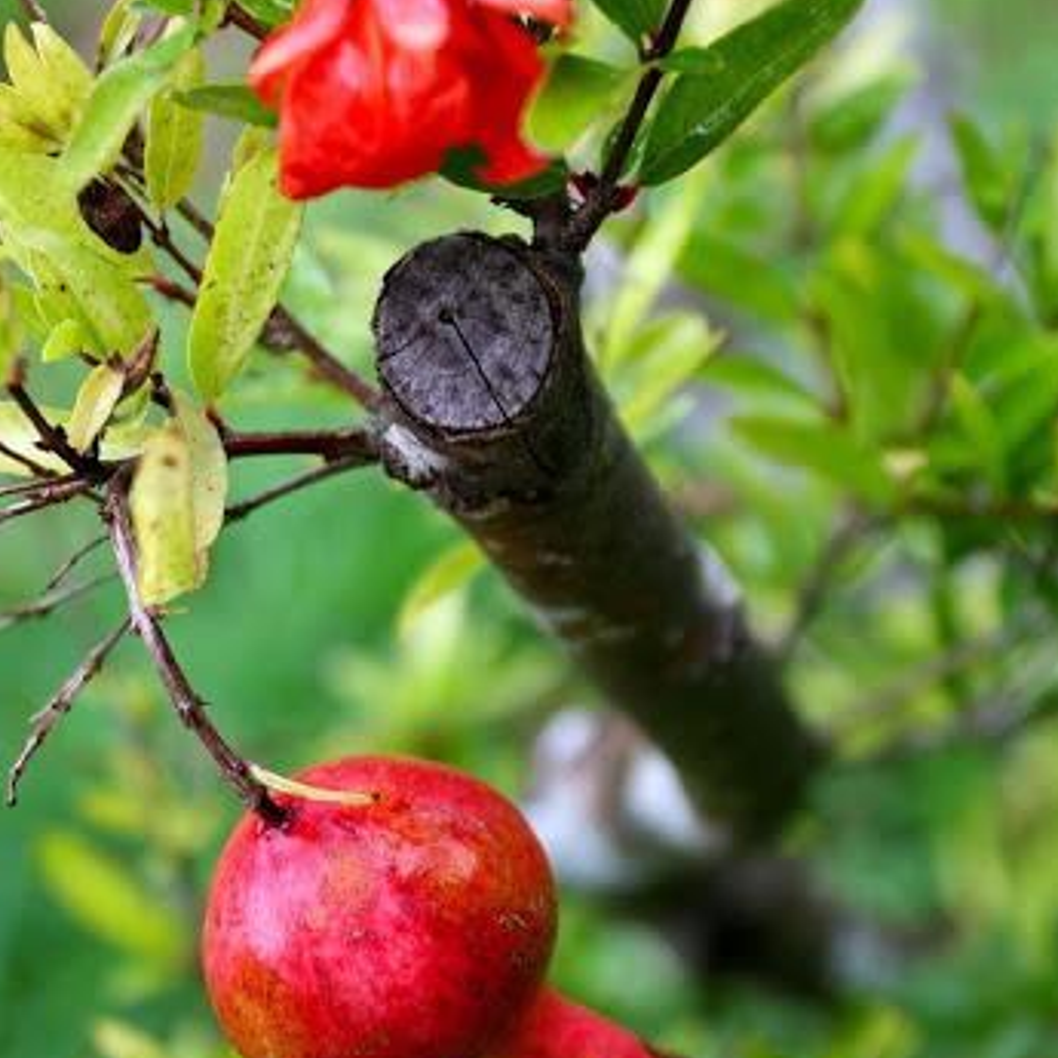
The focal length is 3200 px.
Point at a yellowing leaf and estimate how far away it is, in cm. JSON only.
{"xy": [243, 265], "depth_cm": 44.4}
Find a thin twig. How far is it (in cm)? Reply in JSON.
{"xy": [176, 673], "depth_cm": 41.4}
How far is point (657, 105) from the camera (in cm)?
44.9
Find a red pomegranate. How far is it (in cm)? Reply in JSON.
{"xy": [418, 964], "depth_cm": 43.0}
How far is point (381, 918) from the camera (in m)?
0.431
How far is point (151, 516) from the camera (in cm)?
41.3
